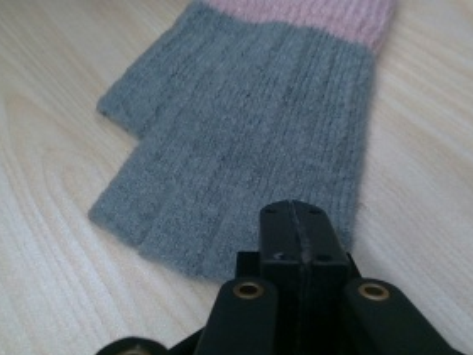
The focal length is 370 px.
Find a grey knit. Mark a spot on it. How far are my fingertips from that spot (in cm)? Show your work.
Where the fingertips would meet: pixel (281, 230), depth: about 11.2 cm
Grey knit: pixel (242, 97), depth: about 15.2 cm
Forward = object depth - fingertip depth = 15.2 - 11.2 = 4.0 cm
Right of the fingertips: about -1.3 cm
Down from the fingertips: about -5.2 cm
Distance = sqrt(forward^2 + right^2 + down^2) = sqrt(4.0^2 + (-1.3)^2 + (-5.2)^2) = 6.7 cm
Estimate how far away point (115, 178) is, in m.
0.145
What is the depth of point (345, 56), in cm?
15.6
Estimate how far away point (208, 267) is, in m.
0.128
